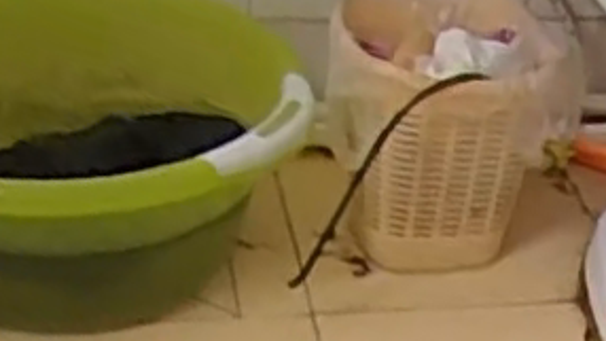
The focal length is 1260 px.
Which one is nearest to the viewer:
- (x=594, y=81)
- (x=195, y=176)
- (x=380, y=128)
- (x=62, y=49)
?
(x=195, y=176)

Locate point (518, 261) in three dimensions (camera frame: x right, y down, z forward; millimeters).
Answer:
(203, 86, 1183)

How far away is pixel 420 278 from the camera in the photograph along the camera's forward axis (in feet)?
3.768

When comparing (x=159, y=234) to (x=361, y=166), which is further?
(x=361, y=166)

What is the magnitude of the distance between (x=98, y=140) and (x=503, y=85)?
0.370 meters

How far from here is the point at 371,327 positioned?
1.062 m

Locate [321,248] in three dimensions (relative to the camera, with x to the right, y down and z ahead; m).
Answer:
(0.017, 0.076, 1.219)

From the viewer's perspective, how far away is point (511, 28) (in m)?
1.208

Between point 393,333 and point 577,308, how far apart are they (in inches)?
7.27

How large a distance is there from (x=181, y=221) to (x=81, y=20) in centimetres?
29.5

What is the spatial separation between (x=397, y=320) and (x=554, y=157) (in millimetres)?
365

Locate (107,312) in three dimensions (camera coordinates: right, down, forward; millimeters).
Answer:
(-172, 124, 1102)

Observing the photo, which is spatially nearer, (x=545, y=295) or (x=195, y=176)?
(x=195, y=176)

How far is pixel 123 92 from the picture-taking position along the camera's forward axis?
1261 mm

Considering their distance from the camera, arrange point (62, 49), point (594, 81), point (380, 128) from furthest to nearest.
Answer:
point (594, 81) → point (62, 49) → point (380, 128)

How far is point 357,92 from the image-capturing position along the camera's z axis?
106.6 cm

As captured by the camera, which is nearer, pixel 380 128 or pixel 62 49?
pixel 380 128

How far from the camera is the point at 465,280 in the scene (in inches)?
45.26

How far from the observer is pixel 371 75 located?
104.1cm

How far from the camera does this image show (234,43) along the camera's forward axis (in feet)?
4.027

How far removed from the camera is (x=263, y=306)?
110.6 centimetres

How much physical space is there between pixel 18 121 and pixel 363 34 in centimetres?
35.0

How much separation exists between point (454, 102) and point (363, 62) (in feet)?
0.271
